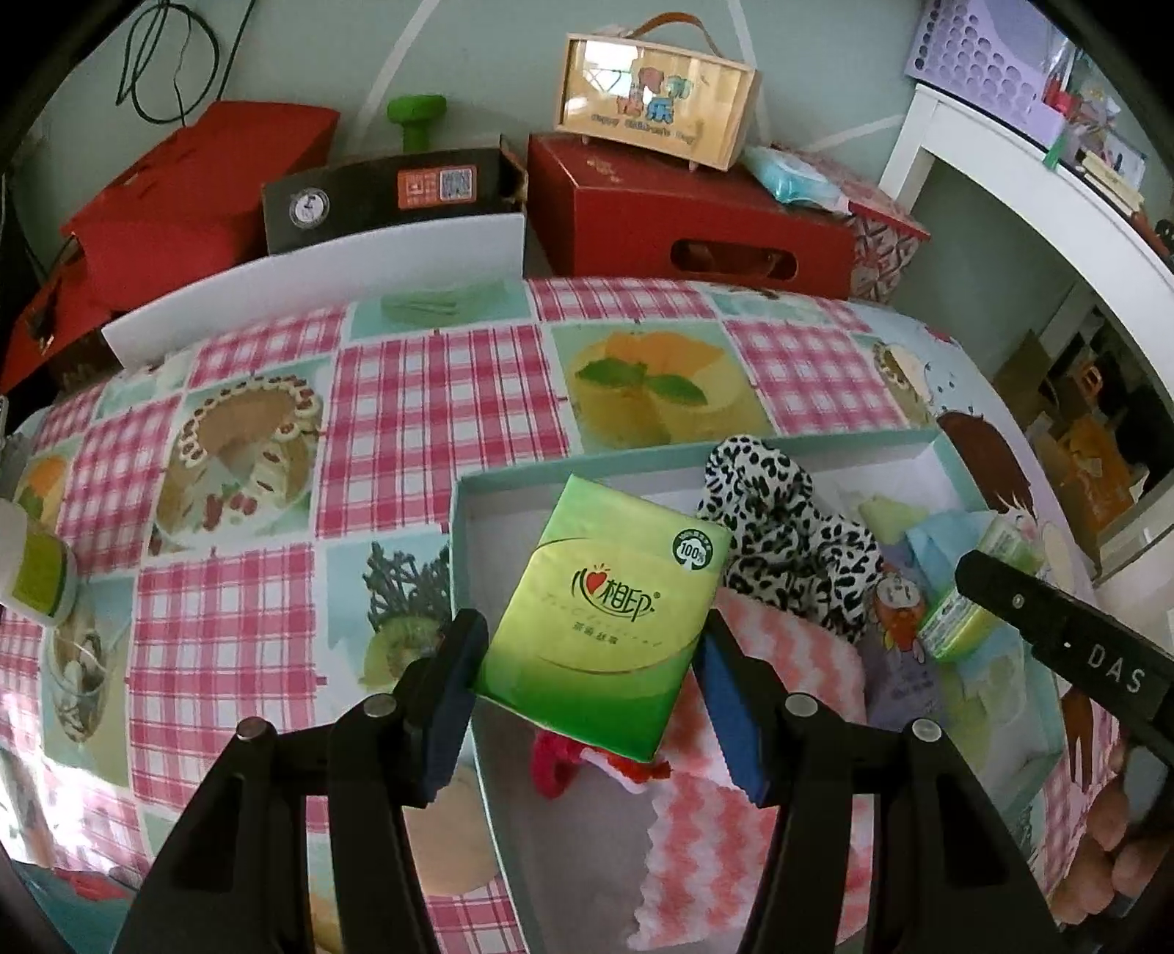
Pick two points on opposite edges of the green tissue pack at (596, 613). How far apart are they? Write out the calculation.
Actual size ≈ 4.5 cm
Opposite edges: (518, 583), (693, 650)
Size in pixels = √((693 − 518)² + (650 − 583)²) = 187 px
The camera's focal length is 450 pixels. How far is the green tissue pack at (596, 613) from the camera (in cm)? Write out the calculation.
Depth = focal length × actual size / size in pixels = 450 × 4.5 / 187 = 10.8 cm
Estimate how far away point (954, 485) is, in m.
0.22
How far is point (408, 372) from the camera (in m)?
0.23
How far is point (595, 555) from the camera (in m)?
0.11
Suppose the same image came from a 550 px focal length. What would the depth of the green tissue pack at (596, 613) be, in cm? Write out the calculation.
Depth = focal length × actual size / size in pixels = 550 × 4.5 / 187 = 13.2 cm
